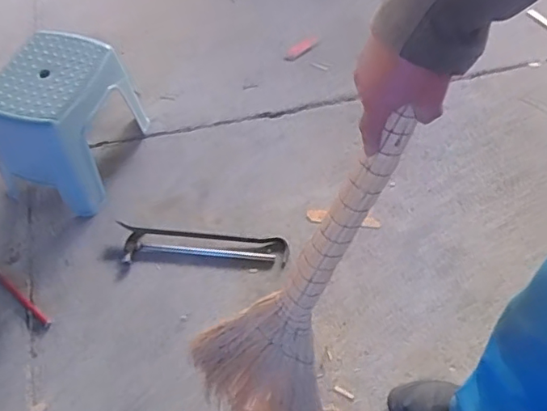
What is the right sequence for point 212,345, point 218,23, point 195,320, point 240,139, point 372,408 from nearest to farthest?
point 212,345, point 372,408, point 195,320, point 240,139, point 218,23

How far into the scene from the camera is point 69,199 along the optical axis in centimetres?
131.9

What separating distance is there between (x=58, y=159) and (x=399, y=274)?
838mm

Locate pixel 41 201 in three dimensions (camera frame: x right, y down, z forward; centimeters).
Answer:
(-56.4, -0.9, 132.2)

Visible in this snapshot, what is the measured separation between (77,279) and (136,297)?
147 mm

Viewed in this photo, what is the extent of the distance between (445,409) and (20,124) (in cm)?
105.6

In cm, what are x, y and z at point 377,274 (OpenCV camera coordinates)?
(25.2, 16.7, 128.2)

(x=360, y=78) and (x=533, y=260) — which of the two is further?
(x=533, y=260)

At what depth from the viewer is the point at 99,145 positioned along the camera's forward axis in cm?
147.3

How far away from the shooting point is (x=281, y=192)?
139.6cm

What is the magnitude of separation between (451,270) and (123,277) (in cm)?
78.1

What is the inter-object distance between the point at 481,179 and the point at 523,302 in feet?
2.557

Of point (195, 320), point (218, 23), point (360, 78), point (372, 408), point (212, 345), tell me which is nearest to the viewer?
point (360, 78)

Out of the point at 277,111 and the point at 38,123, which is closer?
the point at 38,123

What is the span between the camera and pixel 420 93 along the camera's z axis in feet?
1.578

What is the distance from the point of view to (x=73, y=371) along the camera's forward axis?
1.147 meters

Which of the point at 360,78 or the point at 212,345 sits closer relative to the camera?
the point at 360,78

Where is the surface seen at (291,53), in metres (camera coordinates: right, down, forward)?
(0.056, -0.472, 1.661)

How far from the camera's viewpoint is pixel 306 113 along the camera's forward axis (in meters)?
1.549

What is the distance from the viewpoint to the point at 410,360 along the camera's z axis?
3.791 feet

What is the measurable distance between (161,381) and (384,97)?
2.860ft

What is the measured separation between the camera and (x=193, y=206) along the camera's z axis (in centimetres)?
136.5

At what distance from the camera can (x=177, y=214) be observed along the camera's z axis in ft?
4.423
